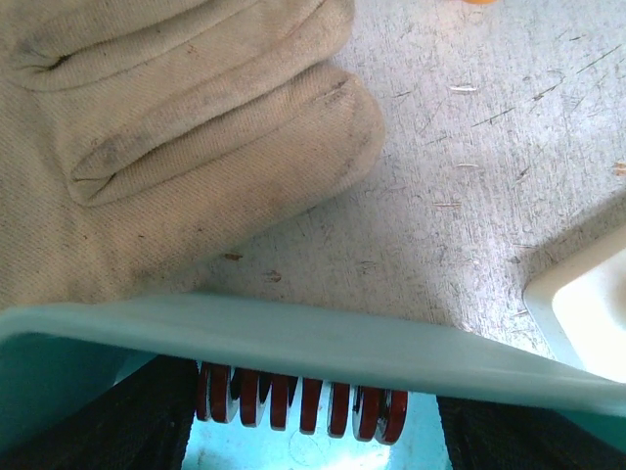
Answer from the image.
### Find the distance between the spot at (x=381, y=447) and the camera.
122 millimeters

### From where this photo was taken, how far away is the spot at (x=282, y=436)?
121 millimeters

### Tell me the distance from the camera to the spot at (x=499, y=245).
125 millimeters

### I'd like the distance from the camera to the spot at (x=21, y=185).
94 millimeters

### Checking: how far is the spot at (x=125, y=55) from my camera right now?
99 millimeters

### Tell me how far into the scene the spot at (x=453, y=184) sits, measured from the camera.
124 millimeters

